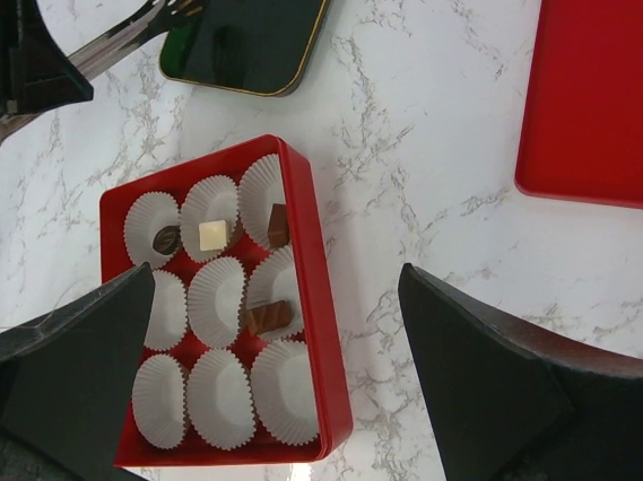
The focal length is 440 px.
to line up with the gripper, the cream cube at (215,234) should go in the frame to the right.
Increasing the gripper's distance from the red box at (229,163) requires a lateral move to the right.
